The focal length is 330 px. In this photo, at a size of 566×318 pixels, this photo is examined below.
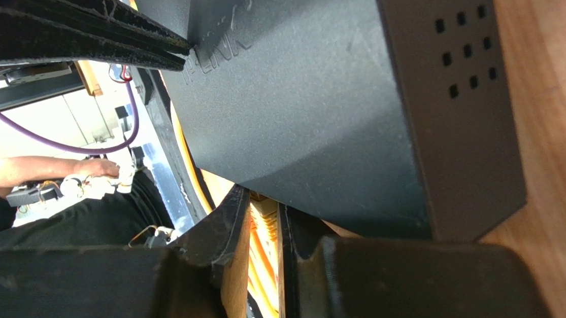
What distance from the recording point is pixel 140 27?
9.1cm

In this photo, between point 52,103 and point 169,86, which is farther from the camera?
point 52,103

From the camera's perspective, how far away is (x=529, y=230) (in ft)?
0.213

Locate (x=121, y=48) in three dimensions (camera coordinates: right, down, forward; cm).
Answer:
(-4.5, -3.1, 8.8)

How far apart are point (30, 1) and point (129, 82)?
1.390 feet

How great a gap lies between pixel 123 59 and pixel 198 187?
0.731 ft

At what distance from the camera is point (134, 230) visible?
0.914m

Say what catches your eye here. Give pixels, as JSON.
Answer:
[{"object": "yellow plug", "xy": [264, 230]}]

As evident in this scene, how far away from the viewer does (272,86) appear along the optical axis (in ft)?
0.244

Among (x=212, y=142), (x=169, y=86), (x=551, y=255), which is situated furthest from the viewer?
(x=169, y=86)

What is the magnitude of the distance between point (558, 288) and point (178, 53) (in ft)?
0.374

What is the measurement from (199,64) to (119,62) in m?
0.029

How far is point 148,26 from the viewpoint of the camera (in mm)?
93

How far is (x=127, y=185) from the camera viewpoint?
3.058 ft

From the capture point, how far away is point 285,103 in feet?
0.239

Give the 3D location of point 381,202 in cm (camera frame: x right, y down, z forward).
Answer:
(1.7, 0.8, 5.9)

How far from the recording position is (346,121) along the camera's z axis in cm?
5.7

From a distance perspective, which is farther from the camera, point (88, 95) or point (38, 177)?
point (88, 95)
